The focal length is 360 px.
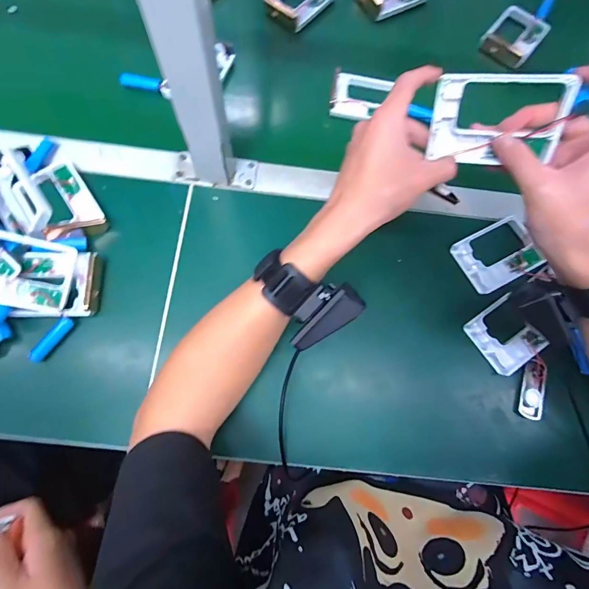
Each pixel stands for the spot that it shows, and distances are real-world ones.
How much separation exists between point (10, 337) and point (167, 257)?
6.98 inches

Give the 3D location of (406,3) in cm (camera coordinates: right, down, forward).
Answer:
(17.2, -45.3, 53.2)

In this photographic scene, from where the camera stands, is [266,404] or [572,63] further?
[572,63]

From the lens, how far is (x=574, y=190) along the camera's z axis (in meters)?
0.26

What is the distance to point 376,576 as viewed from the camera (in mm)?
286

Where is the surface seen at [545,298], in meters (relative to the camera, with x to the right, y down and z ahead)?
(0.214, 0.002, 0.307)

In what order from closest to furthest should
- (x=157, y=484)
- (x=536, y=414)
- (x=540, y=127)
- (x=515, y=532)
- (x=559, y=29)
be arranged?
(x=157, y=484) < (x=540, y=127) < (x=515, y=532) < (x=536, y=414) < (x=559, y=29)

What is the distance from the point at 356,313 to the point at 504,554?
231 millimetres

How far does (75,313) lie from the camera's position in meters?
0.37

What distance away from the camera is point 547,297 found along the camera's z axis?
306mm

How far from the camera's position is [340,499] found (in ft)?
1.11

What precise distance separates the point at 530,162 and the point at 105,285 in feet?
1.39

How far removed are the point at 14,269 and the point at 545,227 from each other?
1.630 feet

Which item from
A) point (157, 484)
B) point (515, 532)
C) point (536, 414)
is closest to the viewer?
point (157, 484)

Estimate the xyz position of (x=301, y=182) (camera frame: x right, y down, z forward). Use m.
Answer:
(0.009, -0.143, 0.442)

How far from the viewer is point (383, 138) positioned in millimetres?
264

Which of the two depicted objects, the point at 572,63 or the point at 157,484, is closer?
the point at 157,484

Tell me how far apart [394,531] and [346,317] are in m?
0.21

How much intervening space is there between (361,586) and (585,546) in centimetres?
66.7

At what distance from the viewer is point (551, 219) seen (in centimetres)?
27.3

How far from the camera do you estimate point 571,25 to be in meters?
0.71

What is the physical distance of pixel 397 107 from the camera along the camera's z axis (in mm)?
266

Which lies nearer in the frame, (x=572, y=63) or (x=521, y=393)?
(x=521, y=393)
